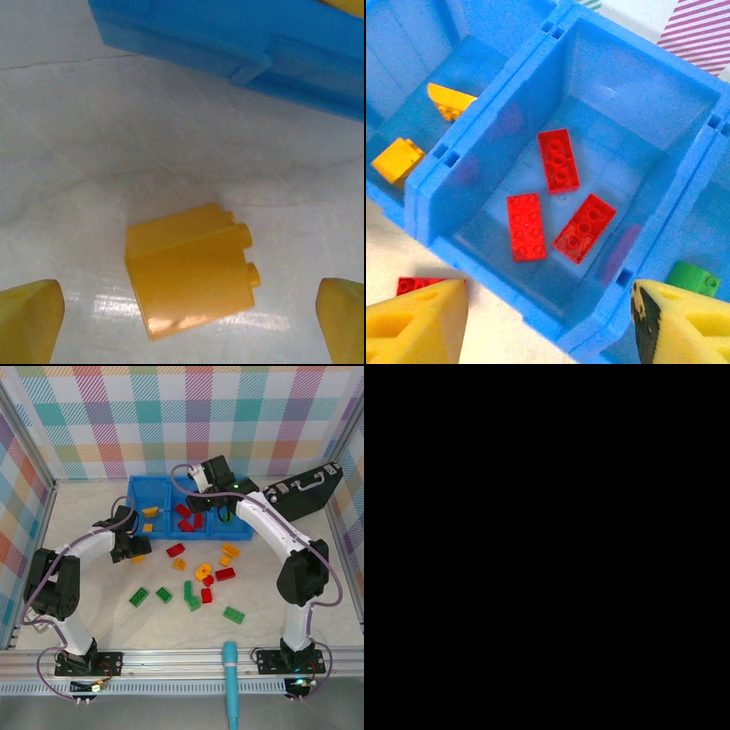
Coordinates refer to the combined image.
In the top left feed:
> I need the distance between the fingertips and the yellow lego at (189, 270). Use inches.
0.3 inches
